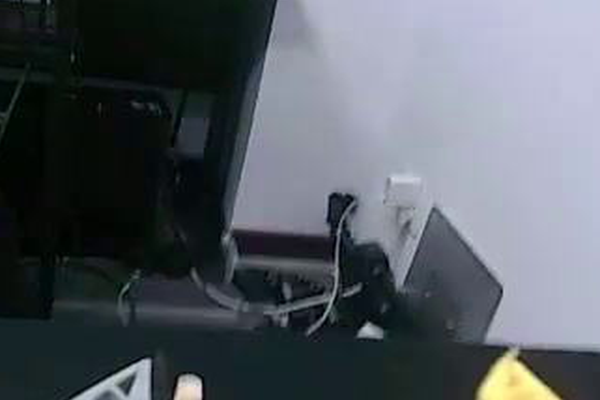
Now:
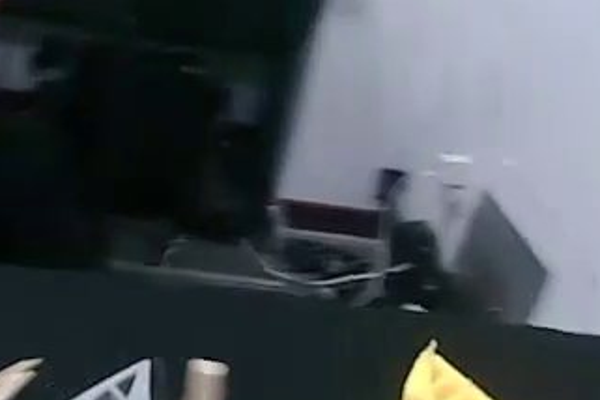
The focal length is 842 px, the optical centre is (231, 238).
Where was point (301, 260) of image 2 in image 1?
[255, 290]
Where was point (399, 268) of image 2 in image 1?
[352, 291]
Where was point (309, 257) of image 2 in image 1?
[263, 286]
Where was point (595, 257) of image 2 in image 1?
[546, 276]
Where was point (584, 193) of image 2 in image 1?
[531, 213]
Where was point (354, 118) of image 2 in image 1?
[302, 147]
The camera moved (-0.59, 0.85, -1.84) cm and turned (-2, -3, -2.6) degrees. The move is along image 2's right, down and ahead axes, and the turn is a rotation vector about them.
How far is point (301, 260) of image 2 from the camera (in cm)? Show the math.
Same point in image 1: (255, 290)
Lens distortion: small
Corrected for the turn = (255, 290) rotated by (2, 3, 2.6) degrees = (297, 263)
Parallax in x = 297 - 301 = -4 px, too small to triangulate
Estimated depth ≈ 172.8 cm
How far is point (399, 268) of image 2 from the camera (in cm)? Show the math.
Same point in image 1: (352, 291)
Lens distortion: small
Corrected for the turn = (352, 291) rotated by (2, 3, 2.6) degrees = (395, 268)
Parallax in x = 395 - 399 = -4 px, too small to triangulate
Estimated depth ≈ 162.1 cm
